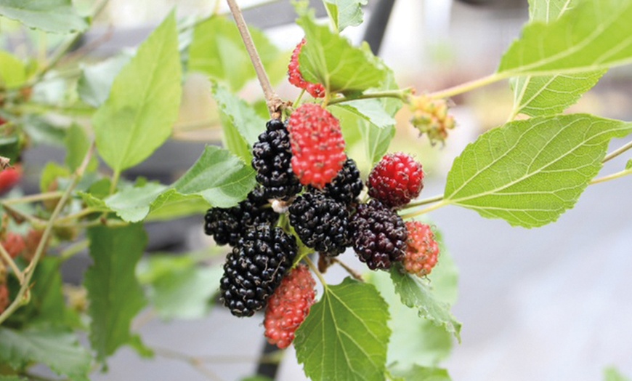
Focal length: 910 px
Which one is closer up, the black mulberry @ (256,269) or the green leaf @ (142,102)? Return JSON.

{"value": "black mulberry"}

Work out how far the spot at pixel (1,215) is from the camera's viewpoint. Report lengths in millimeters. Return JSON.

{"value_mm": 344}

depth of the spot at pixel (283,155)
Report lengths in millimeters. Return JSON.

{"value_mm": 223}

